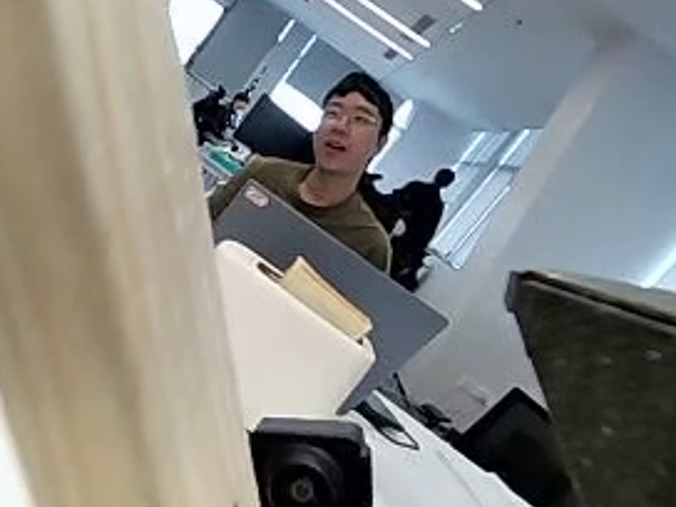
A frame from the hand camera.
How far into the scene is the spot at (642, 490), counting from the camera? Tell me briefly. Approximately 76 millimeters.
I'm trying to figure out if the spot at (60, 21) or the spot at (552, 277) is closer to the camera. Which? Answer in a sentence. The spot at (60, 21) is nearer.
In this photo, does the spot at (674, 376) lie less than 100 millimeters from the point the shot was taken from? yes
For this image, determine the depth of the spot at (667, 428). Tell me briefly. Roughly 72 millimeters.
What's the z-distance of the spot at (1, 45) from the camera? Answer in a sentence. I'd say 72 millimeters.
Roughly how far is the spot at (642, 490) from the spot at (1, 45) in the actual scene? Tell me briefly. Around 75 millimeters.
